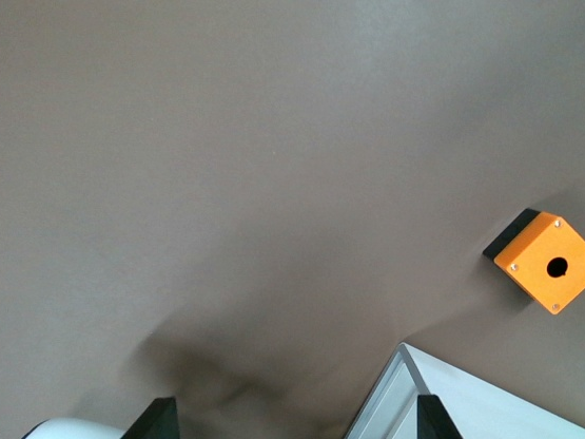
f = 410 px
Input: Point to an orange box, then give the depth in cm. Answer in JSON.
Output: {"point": [547, 262], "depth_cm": 40.1}
